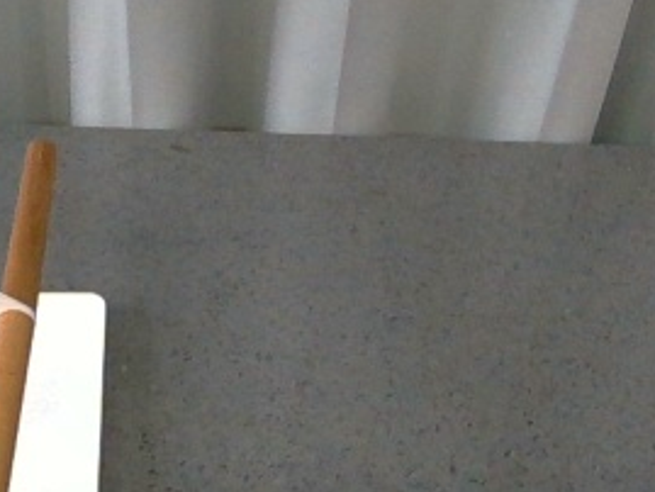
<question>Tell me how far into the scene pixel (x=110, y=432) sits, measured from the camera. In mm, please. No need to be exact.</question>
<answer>The camera is 455 millimetres from pixel (x=110, y=432).</answer>
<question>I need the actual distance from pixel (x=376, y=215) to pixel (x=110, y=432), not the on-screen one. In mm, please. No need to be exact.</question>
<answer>Looks like 247 millimetres.</answer>
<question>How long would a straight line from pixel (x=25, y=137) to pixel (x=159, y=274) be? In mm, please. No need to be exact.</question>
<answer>184 millimetres</answer>
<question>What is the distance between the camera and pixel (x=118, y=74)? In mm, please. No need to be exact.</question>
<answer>653 millimetres, roughly.</answer>
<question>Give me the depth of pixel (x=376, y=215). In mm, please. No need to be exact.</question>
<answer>Looks like 634 millimetres.</answer>
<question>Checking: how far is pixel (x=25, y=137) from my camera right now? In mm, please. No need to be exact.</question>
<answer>Somewhere near 665 millimetres.</answer>
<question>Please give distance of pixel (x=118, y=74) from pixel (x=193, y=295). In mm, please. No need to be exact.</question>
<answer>It's about 195 millimetres.</answer>
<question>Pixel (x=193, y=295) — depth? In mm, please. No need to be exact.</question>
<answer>About 543 millimetres from the camera.</answer>
